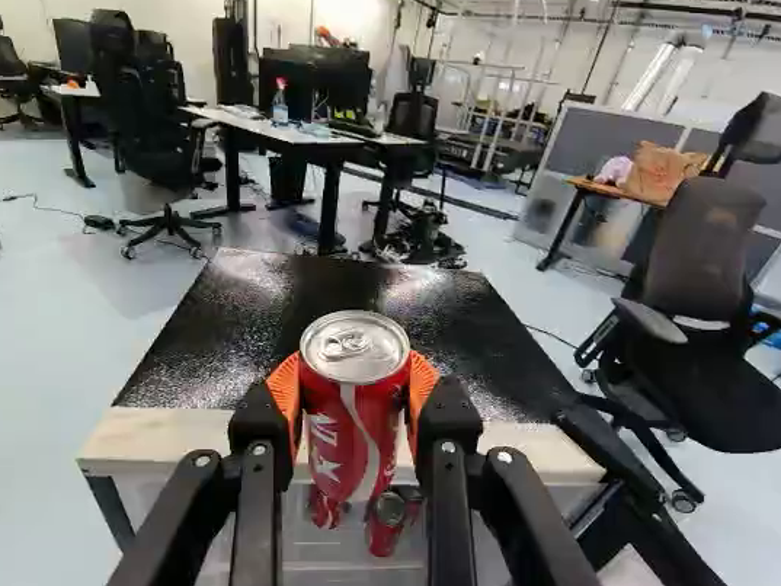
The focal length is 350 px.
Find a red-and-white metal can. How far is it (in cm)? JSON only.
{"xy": [355, 351], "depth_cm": 17.7}
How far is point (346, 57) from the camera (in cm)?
204.8
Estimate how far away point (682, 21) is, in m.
5.10
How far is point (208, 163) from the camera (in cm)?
205.7
